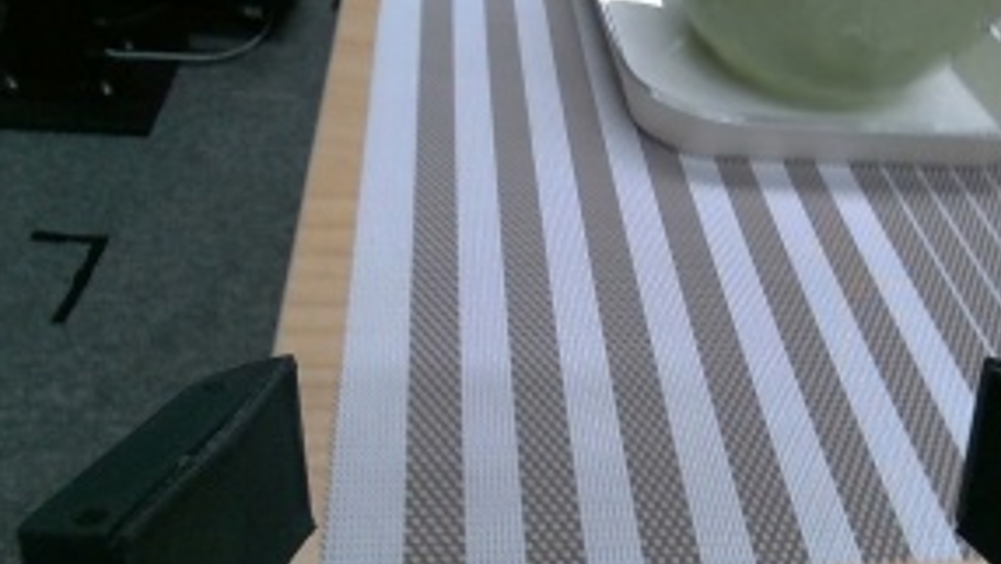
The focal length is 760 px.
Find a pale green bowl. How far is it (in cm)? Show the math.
Position in the image: (831, 8)
Edge pixels: (691, 17), (999, 17)
Size in pixels = 999 - 691 = 308 px
Physical size: about 9.0 cm
Distance from the camera = focal length * physical size / size in pixels = 760 * 9.0 / 308 = 22.2 cm
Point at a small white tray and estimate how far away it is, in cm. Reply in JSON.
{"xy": [978, 106], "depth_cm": 27.4}
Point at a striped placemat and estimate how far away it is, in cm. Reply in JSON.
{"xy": [673, 338], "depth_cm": 18.4}
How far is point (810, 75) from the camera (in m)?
0.234
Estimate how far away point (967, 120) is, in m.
0.267
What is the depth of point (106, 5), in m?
1.308
